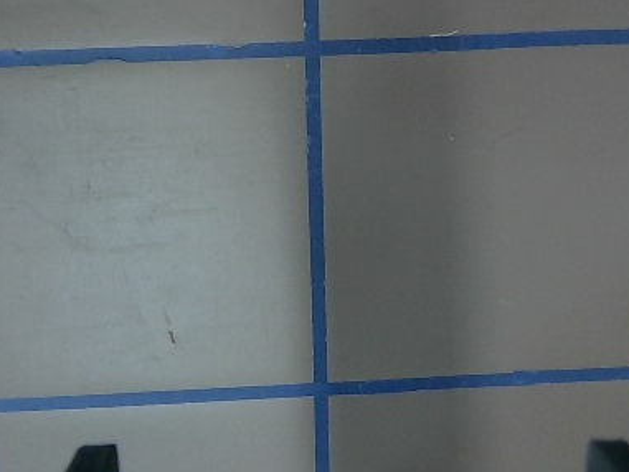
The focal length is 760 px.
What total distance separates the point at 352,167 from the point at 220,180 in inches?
3.51

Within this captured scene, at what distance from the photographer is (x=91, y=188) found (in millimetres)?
505

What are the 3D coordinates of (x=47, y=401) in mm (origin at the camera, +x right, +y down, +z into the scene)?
(-188, 116, 540)

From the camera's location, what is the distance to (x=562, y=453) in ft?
1.892

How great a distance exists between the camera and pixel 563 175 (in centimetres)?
52.5

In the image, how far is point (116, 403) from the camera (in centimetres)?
54.4

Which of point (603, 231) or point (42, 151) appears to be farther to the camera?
point (603, 231)

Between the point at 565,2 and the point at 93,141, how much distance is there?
1.060 ft

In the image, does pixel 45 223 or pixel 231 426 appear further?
pixel 231 426

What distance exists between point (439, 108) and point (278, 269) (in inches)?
6.10

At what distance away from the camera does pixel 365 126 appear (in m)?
0.507

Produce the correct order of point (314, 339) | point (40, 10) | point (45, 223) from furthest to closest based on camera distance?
point (314, 339) > point (45, 223) > point (40, 10)

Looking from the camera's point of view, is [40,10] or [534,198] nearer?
[40,10]

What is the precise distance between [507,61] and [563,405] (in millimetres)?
251

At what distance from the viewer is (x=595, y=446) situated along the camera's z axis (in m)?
0.147

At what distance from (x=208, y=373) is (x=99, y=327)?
0.082m

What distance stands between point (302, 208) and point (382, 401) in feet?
0.501

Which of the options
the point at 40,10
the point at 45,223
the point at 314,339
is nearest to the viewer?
the point at 40,10

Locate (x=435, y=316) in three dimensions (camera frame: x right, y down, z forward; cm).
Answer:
(8.4, 5.6, 54.4)

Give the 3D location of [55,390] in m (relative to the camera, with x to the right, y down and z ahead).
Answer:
(-0.182, 0.108, 0.538)

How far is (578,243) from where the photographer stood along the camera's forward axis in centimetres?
53.8

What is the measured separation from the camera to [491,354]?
554mm

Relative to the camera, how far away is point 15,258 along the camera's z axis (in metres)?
0.513
